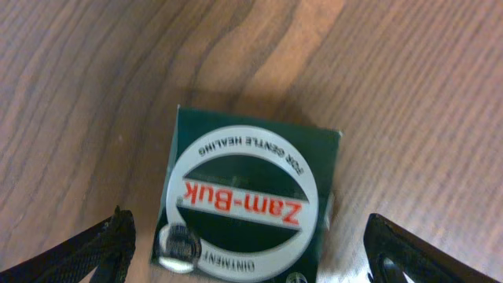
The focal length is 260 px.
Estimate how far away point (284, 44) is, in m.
0.121
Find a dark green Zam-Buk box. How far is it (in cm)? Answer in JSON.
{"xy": [247, 200], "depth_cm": 9.1}
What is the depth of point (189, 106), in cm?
12.3
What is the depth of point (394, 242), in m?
0.077
